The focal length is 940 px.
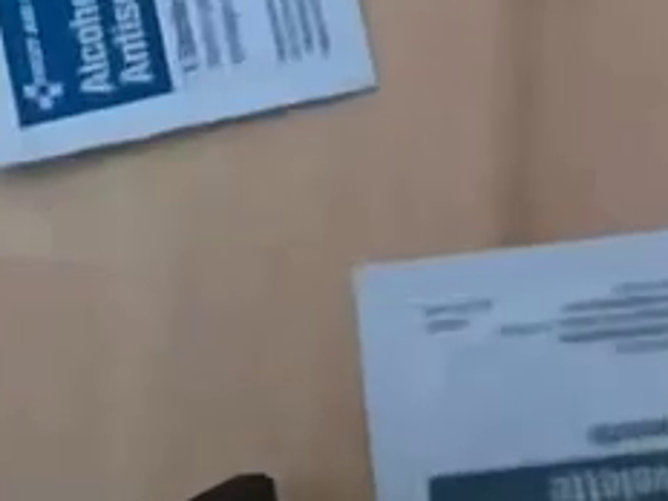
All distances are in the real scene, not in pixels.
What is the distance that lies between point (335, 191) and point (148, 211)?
23 mm

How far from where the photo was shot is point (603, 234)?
0.112 meters

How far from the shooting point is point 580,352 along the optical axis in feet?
0.359

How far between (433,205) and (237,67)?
0.031 meters

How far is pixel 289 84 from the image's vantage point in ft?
0.405

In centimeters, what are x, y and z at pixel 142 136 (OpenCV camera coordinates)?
(-2.3, -1.4, 12.6)

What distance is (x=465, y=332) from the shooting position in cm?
11.3

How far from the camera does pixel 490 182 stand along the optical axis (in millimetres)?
116

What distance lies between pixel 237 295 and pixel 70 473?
29mm

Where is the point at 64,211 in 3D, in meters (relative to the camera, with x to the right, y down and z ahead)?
(-0.032, -0.004, 0.126)

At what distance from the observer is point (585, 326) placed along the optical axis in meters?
0.110

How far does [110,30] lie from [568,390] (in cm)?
7.4

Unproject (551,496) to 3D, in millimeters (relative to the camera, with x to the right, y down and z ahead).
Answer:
(26, 29, 106)

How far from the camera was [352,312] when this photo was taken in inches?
4.57

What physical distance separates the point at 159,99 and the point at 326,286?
1.26 inches

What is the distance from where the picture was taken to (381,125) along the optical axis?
0.120 meters

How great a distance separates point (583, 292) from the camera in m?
0.111

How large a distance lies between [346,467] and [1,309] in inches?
1.85
